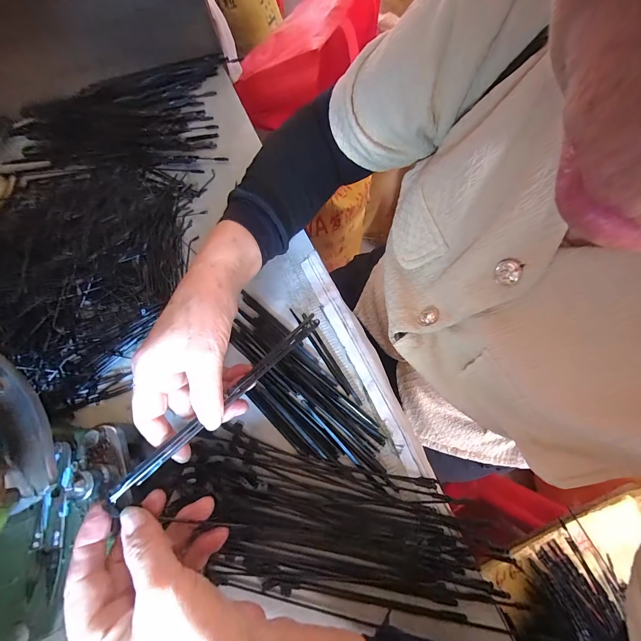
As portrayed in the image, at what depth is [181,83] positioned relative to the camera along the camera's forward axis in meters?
0.408

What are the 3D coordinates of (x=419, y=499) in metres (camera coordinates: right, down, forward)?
(0.076, 0.137, 0.233)

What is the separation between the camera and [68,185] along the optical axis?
0.354 meters

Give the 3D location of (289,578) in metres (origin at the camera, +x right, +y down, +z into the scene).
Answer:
(-0.022, 0.189, 0.223)

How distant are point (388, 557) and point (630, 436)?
6.75 inches

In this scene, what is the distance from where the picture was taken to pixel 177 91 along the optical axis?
39.9 centimetres

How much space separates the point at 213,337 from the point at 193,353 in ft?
0.053

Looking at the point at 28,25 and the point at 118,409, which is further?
the point at 28,25

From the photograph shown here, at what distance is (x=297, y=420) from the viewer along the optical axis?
26.0cm

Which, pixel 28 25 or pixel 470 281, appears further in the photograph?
pixel 28 25

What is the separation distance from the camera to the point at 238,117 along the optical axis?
1.260ft

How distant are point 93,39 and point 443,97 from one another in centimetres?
44.5

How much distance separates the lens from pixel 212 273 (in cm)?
22.0

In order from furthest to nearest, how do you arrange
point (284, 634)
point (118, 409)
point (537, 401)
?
point (118, 409) > point (537, 401) > point (284, 634)

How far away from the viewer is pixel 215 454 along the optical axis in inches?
9.93

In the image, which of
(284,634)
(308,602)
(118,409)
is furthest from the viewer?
(118,409)

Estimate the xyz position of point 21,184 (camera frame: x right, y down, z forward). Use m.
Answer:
(-0.352, -0.160, 0.358)

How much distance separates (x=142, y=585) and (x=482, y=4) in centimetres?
36.0

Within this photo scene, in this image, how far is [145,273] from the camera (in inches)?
12.15

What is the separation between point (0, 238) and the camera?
0.299m

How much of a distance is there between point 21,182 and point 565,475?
595mm

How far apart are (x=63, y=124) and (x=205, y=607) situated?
528 millimetres
